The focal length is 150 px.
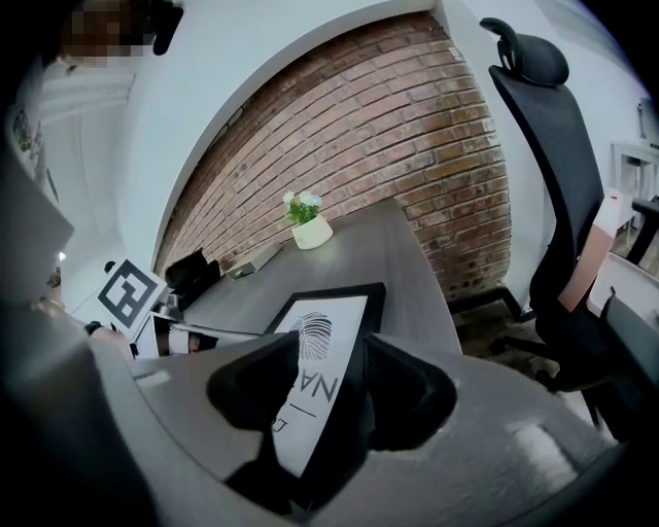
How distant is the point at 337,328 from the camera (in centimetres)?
15.8

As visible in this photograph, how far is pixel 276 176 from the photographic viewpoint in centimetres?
63.5

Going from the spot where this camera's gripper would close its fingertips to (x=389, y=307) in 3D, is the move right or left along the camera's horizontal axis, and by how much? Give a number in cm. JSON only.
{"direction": "right", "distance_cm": 7.2}

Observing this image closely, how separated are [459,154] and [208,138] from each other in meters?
1.070

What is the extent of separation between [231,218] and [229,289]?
484mm

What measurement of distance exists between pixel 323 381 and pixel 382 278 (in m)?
0.142

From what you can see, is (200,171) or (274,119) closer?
(274,119)

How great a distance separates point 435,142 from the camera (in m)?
0.415

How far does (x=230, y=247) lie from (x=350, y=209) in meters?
0.840

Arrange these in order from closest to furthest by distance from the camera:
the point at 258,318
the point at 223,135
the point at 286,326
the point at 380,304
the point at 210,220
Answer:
the point at 380,304
the point at 286,326
the point at 258,318
the point at 223,135
the point at 210,220

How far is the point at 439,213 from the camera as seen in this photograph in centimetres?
53.8

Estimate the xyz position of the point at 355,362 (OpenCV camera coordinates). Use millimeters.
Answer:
(23, 91, 117)

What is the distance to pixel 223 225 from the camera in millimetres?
871

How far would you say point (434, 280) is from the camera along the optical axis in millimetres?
155

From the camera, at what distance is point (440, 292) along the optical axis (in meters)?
0.137

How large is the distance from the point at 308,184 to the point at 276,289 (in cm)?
47.6

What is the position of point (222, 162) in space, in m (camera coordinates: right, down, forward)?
(-0.558, -0.500, 0.650)

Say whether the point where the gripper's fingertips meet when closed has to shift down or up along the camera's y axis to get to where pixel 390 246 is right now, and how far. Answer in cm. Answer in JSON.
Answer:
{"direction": "up", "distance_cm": 7.2}

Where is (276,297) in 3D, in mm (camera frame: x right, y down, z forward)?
(-108, 84, 304)

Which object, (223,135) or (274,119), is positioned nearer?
(274,119)

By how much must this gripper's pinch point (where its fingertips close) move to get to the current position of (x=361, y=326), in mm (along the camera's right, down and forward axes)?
(40, 18, 42)

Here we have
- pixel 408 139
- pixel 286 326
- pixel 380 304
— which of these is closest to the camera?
pixel 380 304

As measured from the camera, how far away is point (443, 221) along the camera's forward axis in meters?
0.548

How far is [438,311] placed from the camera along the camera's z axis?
12.2cm

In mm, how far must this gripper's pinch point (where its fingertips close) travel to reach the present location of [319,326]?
70

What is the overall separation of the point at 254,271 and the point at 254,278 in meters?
0.071

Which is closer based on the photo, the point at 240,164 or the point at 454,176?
the point at 454,176
